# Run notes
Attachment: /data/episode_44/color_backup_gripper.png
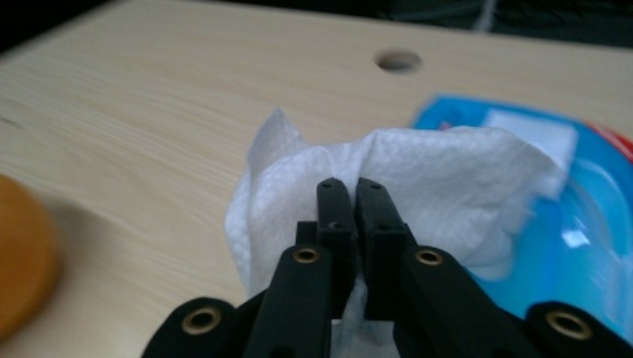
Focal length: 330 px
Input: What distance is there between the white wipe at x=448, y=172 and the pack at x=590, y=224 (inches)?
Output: 5.1 inches
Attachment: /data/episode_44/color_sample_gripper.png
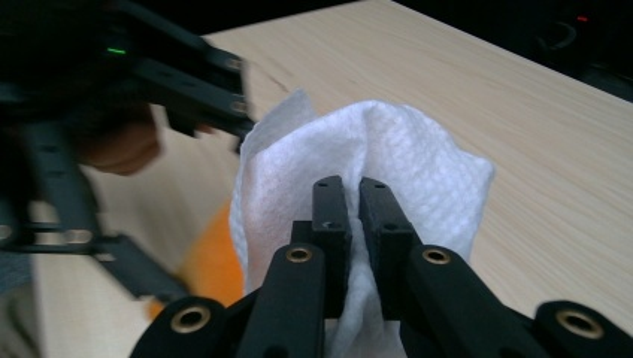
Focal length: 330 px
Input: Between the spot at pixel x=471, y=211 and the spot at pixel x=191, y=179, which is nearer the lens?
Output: the spot at pixel x=471, y=211
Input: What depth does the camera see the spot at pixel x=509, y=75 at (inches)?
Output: 16.9 inches
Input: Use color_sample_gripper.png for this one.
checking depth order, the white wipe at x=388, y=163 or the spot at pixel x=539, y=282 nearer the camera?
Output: the white wipe at x=388, y=163
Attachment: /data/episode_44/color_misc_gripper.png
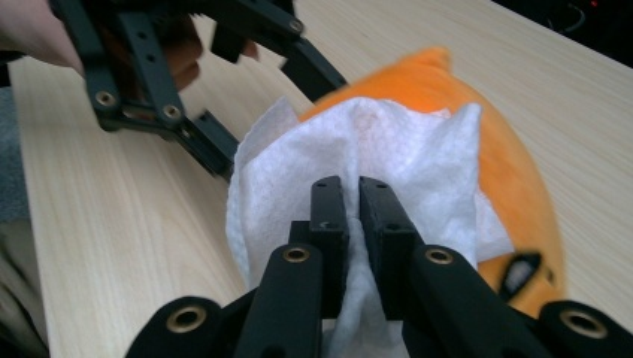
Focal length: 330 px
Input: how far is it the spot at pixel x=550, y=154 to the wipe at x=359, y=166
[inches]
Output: 9.7 inches
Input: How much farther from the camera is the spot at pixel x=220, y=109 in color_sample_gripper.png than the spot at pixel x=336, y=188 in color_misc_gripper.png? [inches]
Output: 1.6 inches
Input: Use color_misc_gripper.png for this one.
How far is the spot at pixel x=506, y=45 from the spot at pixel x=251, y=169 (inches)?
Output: 16.6 inches
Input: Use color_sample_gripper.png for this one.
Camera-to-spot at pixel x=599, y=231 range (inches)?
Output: 10.0 inches
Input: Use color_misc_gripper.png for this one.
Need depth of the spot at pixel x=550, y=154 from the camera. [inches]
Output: 10.9 inches
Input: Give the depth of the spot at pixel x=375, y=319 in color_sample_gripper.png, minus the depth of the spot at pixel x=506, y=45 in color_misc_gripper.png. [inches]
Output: -12.8 inches
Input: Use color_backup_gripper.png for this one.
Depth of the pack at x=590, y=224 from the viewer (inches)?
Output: 7.6 inches
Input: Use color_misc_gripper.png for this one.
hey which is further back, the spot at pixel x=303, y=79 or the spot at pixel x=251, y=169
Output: the spot at pixel x=303, y=79
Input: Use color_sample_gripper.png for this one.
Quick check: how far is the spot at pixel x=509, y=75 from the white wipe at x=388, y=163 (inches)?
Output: 15.8 inches
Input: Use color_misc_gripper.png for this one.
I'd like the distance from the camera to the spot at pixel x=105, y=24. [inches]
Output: 5.5 inches
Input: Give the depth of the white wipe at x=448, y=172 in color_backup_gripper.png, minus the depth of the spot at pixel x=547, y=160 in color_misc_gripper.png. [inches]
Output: -5.5 inches
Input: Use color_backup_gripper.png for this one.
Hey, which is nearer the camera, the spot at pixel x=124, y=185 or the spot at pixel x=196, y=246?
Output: the spot at pixel x=196, y=246
